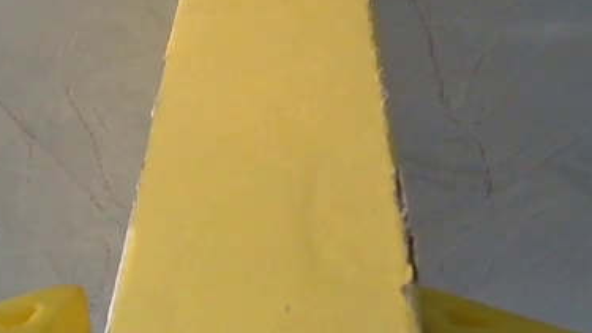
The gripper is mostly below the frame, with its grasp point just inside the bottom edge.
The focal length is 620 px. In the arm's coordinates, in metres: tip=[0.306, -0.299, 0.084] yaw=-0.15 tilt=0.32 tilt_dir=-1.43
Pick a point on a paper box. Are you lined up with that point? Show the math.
Paper box: at (273, 224)
Going straight down, the gripper lands at: (207, 42)
Error right in the image ≈ 0.005 m
Error up in the image ≈ 0.029 m, after correcting for the viewing angle (in raw pixels, the point is below the landing spot)
Image right, in the arm's axes = (cos(yaw), sin(yaw)) = (cos(-0.15), sin(-0.15)) = (0.989, -0.149)
Image up, in the arm's axes = (-sin(yaw), cos(yaw)) = (0.149, 0.989)
Move = error right × image right + error up × image up = 0.005 × (0.989, -0.149) + 0.029 × (0.149, 0.989) = (0.009, 0.028) m
Target = tip + move = (0.306, -0.299) + (0.009, 0.028) = (0.315, -0.271) m
Length of the move = √(0.009² + 0.028²) = 0.029 m
Lined up (within 0.02 m)? 0.029 ≥ 0.02, so no
